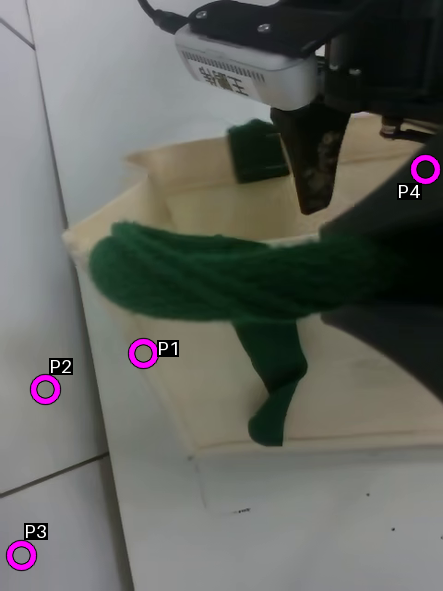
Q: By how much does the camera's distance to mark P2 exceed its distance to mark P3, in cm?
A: 6.5
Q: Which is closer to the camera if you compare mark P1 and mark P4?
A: mark P4
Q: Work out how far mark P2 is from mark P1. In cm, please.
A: 8.4
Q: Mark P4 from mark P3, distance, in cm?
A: 40.6
